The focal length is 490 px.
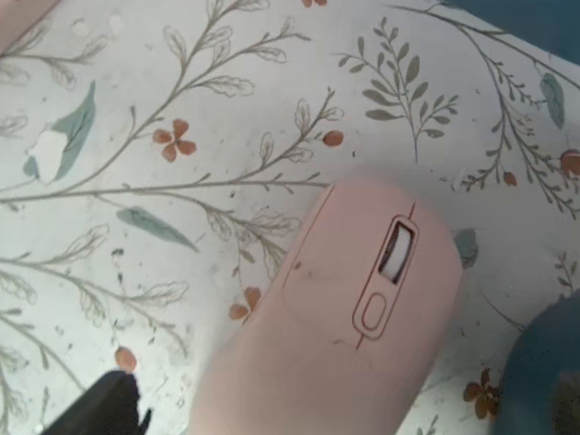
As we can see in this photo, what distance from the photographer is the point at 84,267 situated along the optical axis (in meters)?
0.18

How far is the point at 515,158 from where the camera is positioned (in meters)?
0.20

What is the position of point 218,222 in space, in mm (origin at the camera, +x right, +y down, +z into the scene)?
(-25, 0, 182)

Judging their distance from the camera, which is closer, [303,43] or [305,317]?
[305,317]

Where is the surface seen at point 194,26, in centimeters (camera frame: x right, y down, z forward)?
(-3.6, -6.8, 18.2)

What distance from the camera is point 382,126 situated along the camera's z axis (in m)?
0.19

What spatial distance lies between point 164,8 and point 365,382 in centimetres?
14.1

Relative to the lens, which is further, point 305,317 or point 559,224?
point 559,224

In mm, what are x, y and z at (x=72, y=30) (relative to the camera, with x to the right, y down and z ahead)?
(-78, -64, 178)

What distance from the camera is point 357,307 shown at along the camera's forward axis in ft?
0.50

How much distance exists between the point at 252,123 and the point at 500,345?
0.13 meters

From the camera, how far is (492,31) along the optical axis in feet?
0.64

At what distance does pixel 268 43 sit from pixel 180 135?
0.154ft

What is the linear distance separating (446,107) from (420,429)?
0.12m

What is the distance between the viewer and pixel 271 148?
0.18 metres

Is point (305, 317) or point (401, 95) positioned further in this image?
point (401, 95)

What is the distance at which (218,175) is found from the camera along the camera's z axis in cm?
18.2

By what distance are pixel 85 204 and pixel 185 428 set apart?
0.255 feet

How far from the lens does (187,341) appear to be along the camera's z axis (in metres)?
0.18

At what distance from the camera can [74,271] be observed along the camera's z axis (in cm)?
17.7

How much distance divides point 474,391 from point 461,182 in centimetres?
7.4
